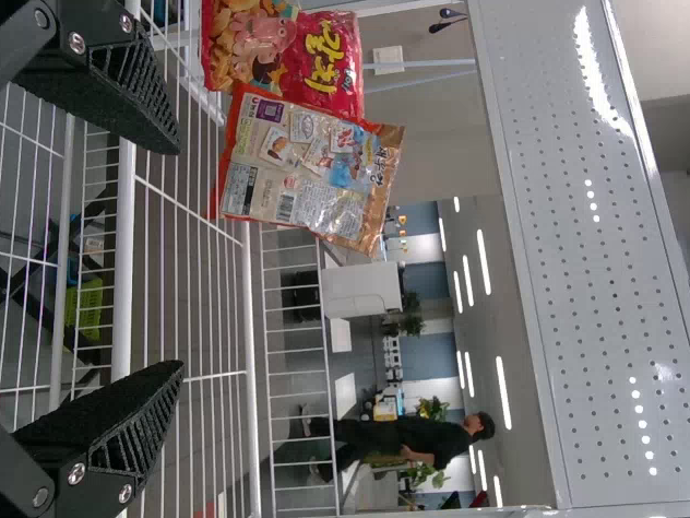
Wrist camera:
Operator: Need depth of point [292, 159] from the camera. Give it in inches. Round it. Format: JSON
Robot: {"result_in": 20}
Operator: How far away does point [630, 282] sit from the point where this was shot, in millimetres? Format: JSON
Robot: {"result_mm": 500}
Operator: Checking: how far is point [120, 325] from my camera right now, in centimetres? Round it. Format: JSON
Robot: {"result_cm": 31}
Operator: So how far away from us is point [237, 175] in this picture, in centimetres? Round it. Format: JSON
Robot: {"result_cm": 50}
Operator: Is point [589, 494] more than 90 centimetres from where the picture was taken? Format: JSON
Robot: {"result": false}
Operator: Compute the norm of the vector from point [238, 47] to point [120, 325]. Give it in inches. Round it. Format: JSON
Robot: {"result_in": 14}
